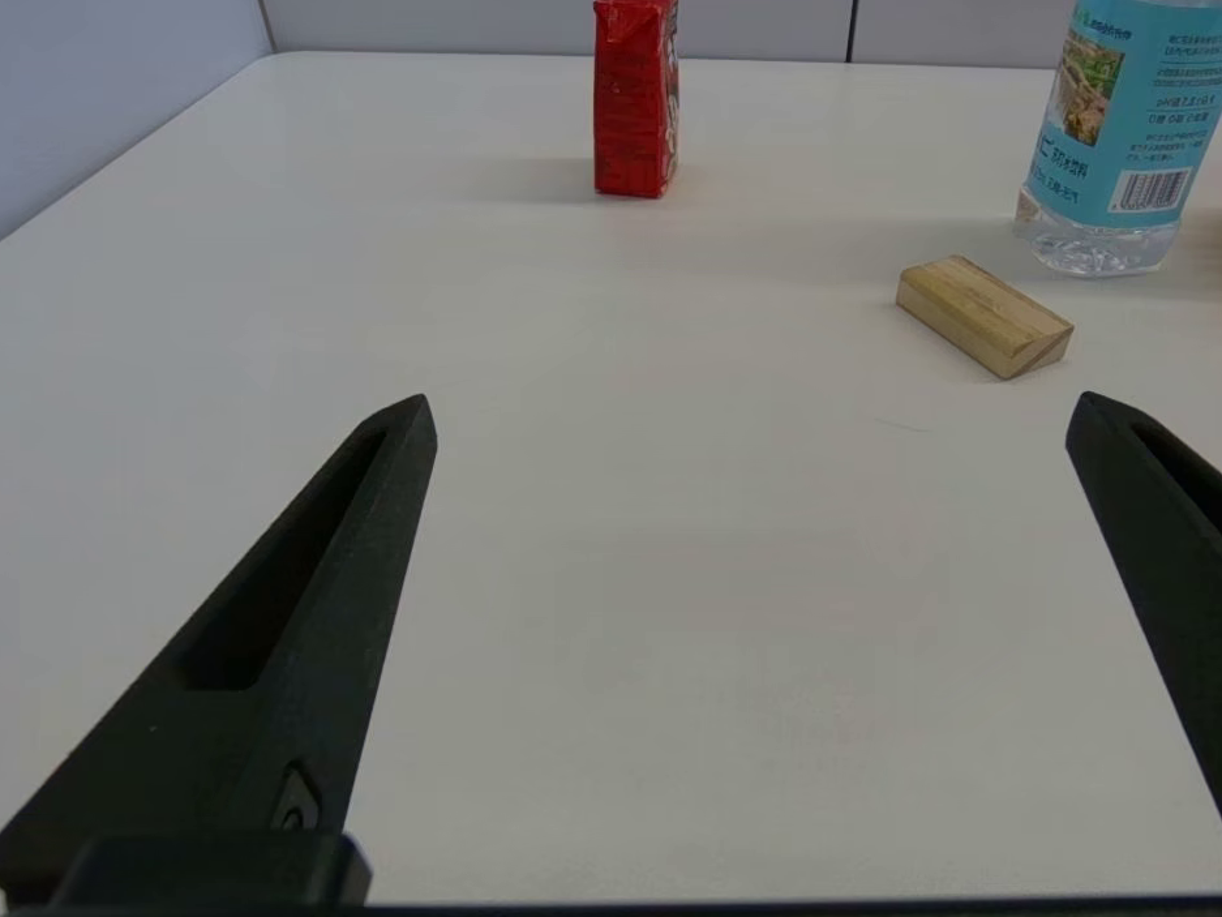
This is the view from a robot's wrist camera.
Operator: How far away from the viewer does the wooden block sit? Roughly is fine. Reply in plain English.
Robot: Looking through the camera, the wooden block is about 31 cm away.
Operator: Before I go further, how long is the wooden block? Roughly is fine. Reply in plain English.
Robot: The overall length of the wooden block works out to 7 cm.
